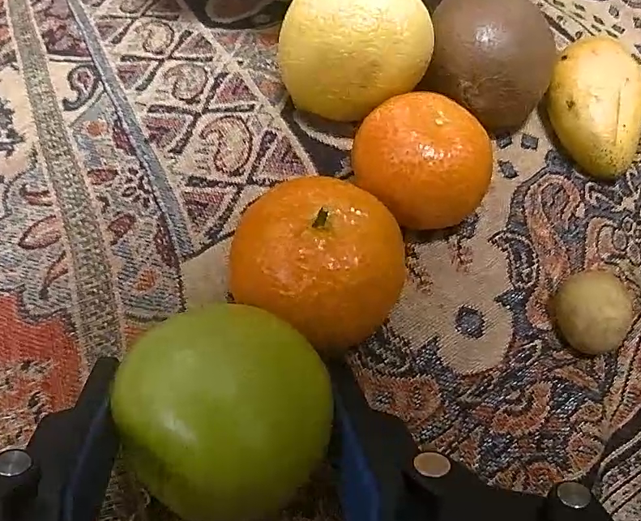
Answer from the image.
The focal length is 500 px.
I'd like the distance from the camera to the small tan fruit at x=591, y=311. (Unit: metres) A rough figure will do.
About 0.14 metres.
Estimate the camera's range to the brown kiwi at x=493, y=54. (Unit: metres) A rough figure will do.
0.16 metres.
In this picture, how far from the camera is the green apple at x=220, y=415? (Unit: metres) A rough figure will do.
Roughly 0.09 metres from the viewpoint.
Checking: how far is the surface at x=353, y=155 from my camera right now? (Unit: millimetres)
Depth: 155 millimetres.
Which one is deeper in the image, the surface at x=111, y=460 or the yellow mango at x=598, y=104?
Looks like the yellow mango at x=598, y=104.
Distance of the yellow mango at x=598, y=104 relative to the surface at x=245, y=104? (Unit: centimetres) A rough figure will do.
My estimate is 14 centimetres.
